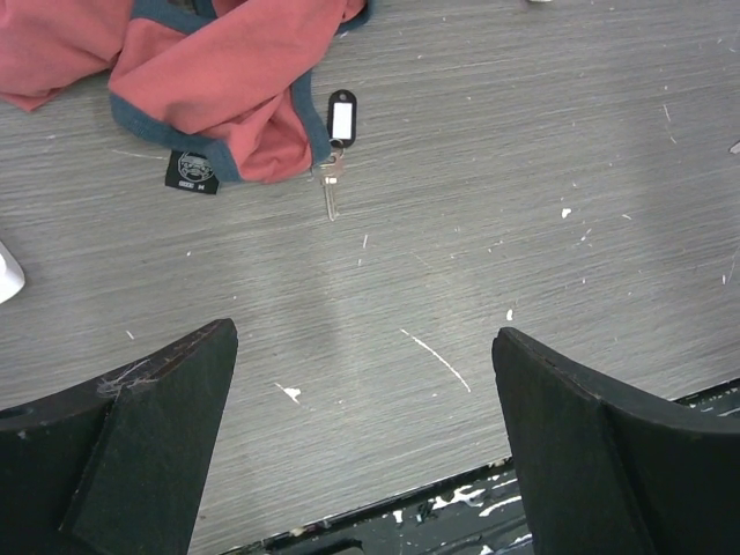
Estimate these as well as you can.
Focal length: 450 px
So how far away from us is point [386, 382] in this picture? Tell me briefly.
From the lens, point [386, 382] is about 14.0 in away.
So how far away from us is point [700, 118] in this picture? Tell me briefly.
From the lens, point [700, 118] is about 17.3 in away.
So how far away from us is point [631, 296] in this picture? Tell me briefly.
From the lens, point [631, 296] is about 16.2 in away.
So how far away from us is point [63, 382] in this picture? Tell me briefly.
From the lens, point [63, 382] is about 12.0 in away.
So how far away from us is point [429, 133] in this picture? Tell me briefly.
From the lens, point [429, 133] is about 14.7 in away.
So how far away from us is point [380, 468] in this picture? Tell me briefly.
From the lens, point [380, 468] is about 13.8 in away.
